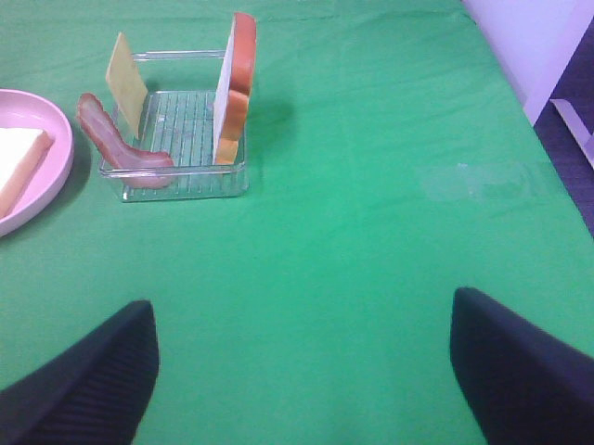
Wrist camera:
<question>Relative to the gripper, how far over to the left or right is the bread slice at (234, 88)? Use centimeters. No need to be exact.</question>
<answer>5 centimeters left</answer>
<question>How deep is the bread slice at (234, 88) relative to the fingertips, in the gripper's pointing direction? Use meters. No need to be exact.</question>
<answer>Roughly 0.31 meters</answer>
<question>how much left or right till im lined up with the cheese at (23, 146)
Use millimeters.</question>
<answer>261 millimeters left</answer>
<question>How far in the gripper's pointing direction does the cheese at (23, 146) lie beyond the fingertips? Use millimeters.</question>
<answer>Roughly 356 millimeters</answer>
